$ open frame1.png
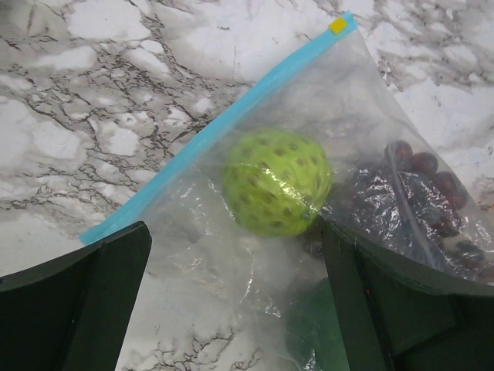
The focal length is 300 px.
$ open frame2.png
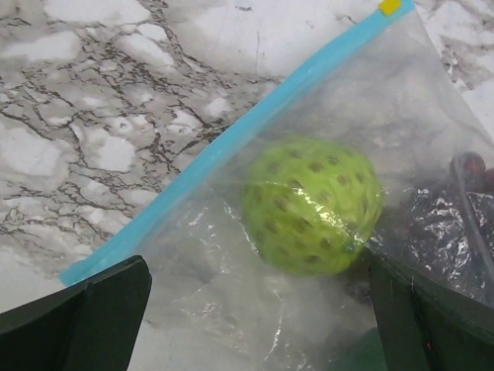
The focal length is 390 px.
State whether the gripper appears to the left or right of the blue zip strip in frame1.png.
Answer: right
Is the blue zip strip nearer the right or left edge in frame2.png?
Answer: left
